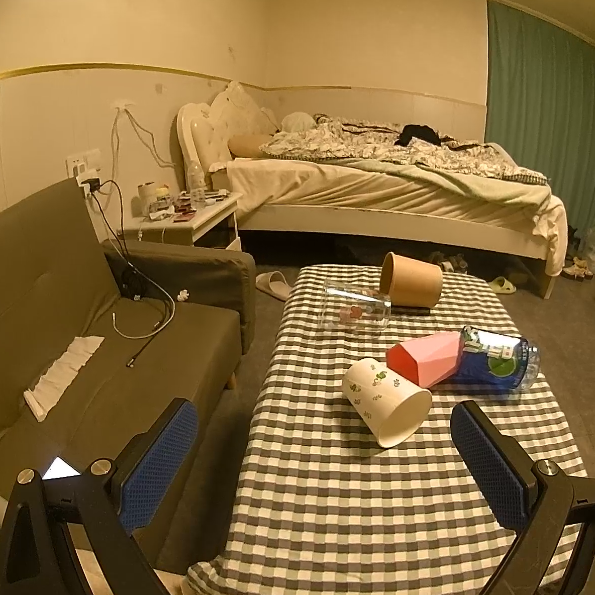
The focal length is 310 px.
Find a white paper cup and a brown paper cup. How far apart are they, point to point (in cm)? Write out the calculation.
White paper cup: at (391, 404), depth ≈ 27.0 cm
Brown paper cup: at (411, 281), depth ≈ 46.2 cm
Gap in the image plane ≈ 15.1 cm
Depth gap = 46.2 − 27.0 = 19.2 cm
Straight-line distance = √(gap in the image plane² + depth gap²) = √(15.1² + 19.2²) = 24.4 cm
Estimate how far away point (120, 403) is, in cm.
55.8
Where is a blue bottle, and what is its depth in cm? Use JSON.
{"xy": [500, 361], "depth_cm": 32.6}
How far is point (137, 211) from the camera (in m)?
1.137
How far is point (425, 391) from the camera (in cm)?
28.2
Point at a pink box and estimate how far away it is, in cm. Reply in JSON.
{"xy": [425, 361], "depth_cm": 32.6}
